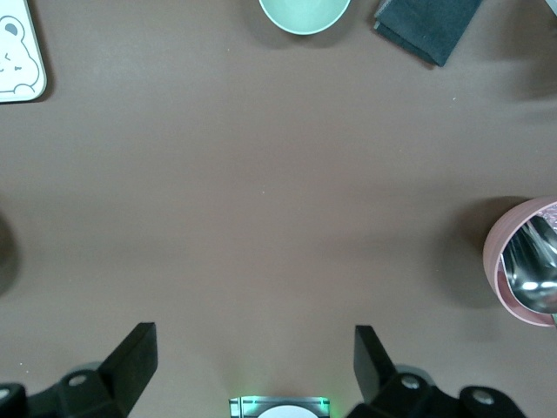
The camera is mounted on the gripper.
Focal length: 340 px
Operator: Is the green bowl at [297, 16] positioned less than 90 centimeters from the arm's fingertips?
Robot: yep
